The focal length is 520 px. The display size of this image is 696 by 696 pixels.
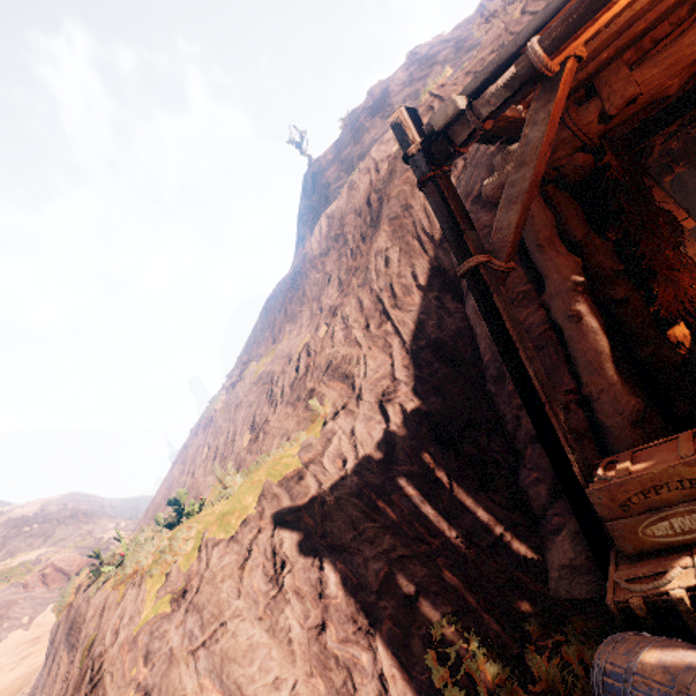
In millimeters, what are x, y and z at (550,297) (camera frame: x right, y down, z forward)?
(2270, -570, 6006)

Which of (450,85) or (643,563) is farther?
(450,85)

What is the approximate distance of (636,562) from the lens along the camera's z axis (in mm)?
4306

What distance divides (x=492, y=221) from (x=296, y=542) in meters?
4.70

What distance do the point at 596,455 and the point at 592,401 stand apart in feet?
1.79

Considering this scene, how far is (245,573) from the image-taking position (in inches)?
209

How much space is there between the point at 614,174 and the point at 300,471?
16.4 feet

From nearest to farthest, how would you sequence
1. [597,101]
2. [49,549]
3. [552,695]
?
[552,695] < [597,101] < [49,549]

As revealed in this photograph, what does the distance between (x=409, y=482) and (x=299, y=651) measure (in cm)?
231

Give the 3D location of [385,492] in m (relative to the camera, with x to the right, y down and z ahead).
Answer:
(0.42, 1.69, 6.11)

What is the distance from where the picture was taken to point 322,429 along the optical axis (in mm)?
7184

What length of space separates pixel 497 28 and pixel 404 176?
4.10 metres

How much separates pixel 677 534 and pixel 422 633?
2223 mm

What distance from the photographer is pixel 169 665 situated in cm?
461

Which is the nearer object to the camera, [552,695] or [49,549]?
[552,695]

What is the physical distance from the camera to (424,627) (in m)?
4.71

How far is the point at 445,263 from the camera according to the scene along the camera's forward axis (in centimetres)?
825

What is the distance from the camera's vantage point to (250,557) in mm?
5486

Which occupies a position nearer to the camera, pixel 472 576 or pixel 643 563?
pixel 643 563

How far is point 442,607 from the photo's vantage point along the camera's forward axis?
487 centimetres

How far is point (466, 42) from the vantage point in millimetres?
33375

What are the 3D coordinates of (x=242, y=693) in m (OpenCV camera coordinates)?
(-0.89, 2.88, 4.29)

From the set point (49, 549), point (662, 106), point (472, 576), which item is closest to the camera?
point (472, 576)
